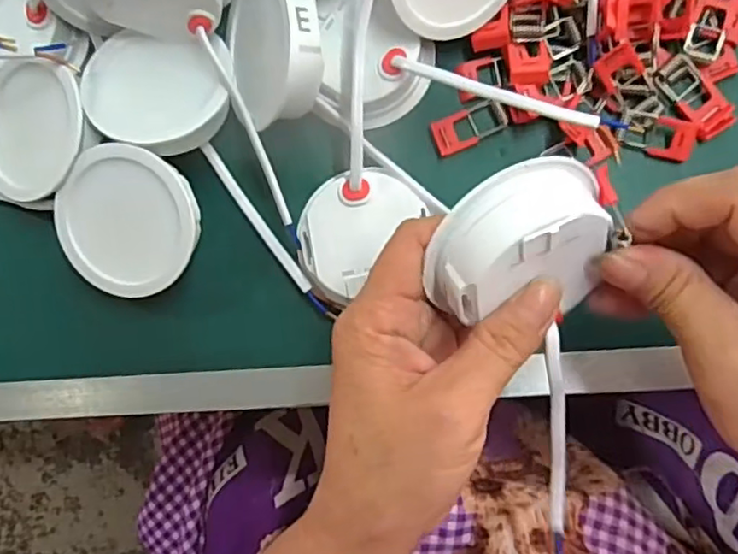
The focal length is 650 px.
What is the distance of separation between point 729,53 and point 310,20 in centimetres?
20.0

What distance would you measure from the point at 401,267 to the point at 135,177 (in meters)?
0.148

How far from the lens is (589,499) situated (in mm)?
335

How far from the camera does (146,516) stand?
45.7 cm

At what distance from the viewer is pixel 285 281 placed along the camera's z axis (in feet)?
1.072

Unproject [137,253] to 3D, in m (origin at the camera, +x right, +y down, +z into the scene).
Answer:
(-0.112, -0.011, 0.312)

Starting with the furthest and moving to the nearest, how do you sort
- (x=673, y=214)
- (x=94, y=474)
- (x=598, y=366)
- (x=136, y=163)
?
(x=94, y=474)
(x=598, y=366)
(x=136, y=163)
(x=673, y=214)

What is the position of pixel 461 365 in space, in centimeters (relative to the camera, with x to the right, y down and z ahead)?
(3.2, 3.0, 22.0)

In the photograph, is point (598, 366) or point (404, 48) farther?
point (598, 366)

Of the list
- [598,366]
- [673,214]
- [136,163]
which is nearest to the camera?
[673,214]

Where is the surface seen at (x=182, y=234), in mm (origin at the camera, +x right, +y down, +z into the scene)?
(-88, -20, 304)

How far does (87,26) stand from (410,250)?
0.223 metres

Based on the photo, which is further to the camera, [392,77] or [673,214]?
[392,77]

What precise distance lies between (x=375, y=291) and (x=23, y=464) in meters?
1.182

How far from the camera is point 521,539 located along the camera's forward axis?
0.316 metres

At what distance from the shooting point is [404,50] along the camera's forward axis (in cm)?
30.5

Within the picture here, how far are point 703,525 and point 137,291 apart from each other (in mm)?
335

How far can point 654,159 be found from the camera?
0.314 metres

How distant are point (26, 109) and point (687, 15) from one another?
12.75 inches

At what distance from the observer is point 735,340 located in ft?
0.689

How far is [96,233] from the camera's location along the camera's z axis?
31.6 centimetres

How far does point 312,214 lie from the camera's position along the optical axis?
1.019 ft

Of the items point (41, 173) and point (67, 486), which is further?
point (67, 486)
